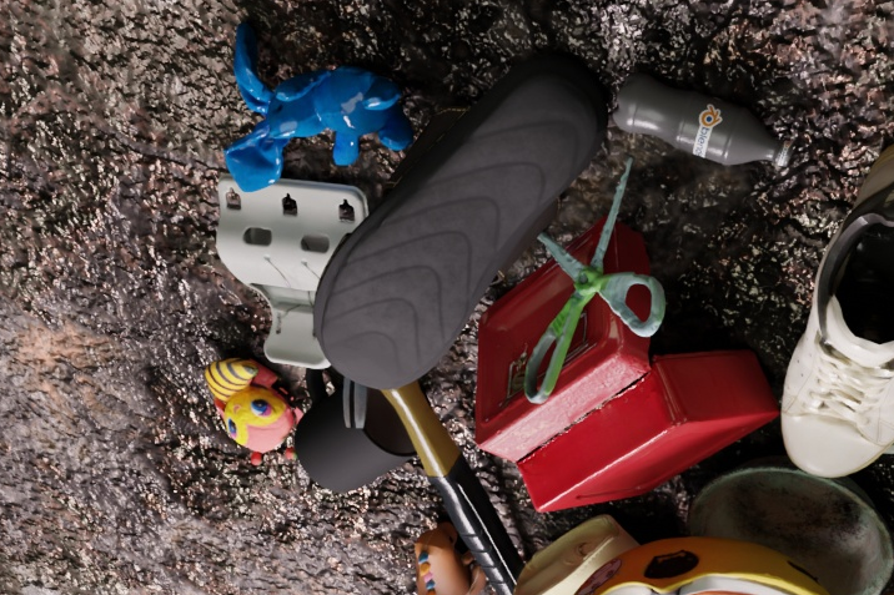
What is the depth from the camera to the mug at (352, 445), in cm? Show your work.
Edge pixels: (300, 463), (394, 409)
Real size across the line of sight ≈ 8.8 cm
Size in the image = √((394 − 300)² + (463 − 409)²) = 108 px
Focal length ≈ 1150 px
Distance = focal length × real size / size in the image = 1150 × 8.8 / 108 = 93.7 cm
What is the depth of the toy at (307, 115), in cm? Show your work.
Edge pixels: (232, 144), (410, 144)
Real size across the line of sight ≈ 11.7 cm
Size in the image = 410 − 232 = 178 px
Distance = focal length × real size / size in the image = 1150 × 11.7 / 178 = 75.6 cm
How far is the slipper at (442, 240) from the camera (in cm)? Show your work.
Edge pixels: (575, 59), (337, 371)
Real size across the line of sight ≈ 26.0 cm
Size in the image = √((575 − 337)² + (371 − 59)²) = 392 px
Distance = focal length × real size / size in the image = 1150 × 26.0 / 392 = 76.3 cm
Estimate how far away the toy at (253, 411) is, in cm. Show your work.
Edge pixels: (220, 359), (289, 457)
Real size across the line of sight ≈ 10.3 cm
Size in the image = √((289 − 220)² + (457 − 359)²) = 120 px
Distance = focal length × real size / size in the image = 1150 × 10.3 / 120 = 98.7 cm
